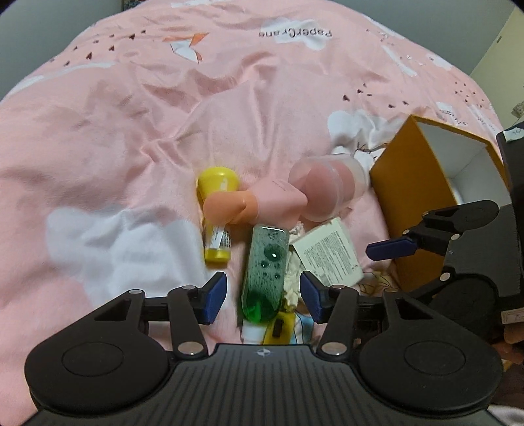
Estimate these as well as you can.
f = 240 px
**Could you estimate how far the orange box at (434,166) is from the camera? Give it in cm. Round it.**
20 centimetres

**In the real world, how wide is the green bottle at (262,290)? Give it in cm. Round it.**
3 centimetres

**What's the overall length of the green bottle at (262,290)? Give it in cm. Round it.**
8 centimetres

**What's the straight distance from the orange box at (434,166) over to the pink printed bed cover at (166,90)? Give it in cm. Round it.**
30 centimetres

